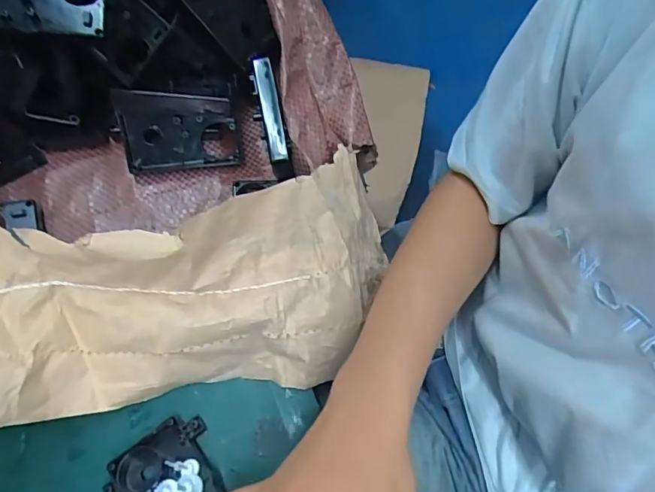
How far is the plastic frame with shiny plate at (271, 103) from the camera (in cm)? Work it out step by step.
Edges: (258, 58), (282, 160)
True span ~ 9.1 cm
Span in the image = sqrt((282 - 258)**2 + (160 - 58)**2) = 105 px
Focal length ~ 470 px
Distance = focal length * true span / span in the image = 470 * 9.1 / 105 = 40.7 cm
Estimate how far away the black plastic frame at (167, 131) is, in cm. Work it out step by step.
Edges: (120, 129), (237, 129)
True span ~ 10.4 cm
Span in the image = 237 - 120 = 117 px
Distance = focal length * true span / span in the image = 470 * 10.4 / 117 = 41.8 cm
